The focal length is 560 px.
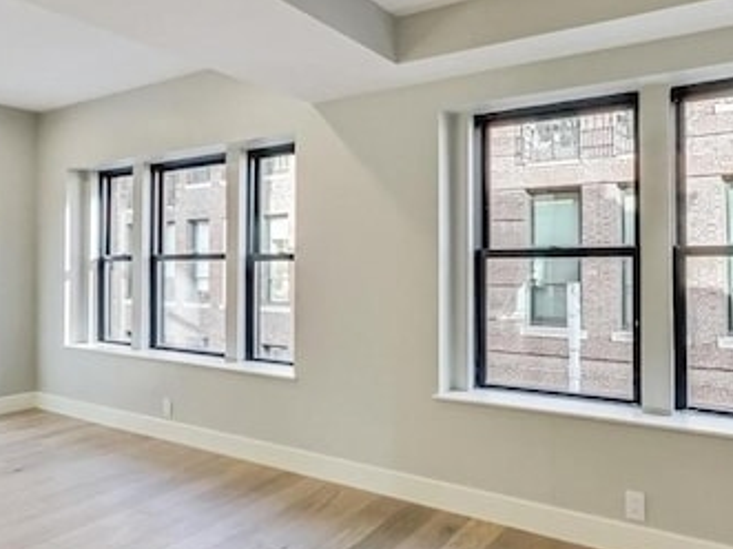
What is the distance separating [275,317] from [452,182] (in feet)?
5.82

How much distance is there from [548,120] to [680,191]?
837 mm

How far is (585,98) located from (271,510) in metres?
2.79

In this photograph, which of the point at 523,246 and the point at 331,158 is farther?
the point at 331,158

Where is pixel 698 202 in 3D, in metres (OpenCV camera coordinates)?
(1.58, -0.34, 2.40)

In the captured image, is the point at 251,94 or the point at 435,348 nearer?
the point at 435,348

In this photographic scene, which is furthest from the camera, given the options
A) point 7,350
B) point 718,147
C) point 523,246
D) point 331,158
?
point 7,350

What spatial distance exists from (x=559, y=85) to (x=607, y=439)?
176 cm

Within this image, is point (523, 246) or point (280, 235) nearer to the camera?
point (523, 246)

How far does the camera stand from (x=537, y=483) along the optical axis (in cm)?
272

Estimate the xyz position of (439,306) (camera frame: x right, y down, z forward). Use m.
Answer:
(0.43, 0.18, 3.10)

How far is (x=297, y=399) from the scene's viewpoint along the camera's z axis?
3.76 m

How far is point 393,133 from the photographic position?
10.8ft

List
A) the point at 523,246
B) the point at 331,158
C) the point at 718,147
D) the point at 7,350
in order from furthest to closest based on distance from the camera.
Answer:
the point at 7,350, the point at 331,158, the point at 523,246, the point at 718,147

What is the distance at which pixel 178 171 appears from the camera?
4.96m

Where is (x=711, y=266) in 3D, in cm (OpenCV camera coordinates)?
(163, -4, 237)

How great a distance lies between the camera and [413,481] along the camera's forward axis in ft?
10.5

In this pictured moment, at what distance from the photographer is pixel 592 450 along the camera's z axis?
254 cm

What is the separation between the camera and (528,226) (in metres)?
3.01

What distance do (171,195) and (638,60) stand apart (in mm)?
3845

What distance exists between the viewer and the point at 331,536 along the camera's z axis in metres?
2.86

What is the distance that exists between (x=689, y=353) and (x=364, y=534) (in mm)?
1843

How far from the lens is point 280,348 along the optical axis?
13.9 ft
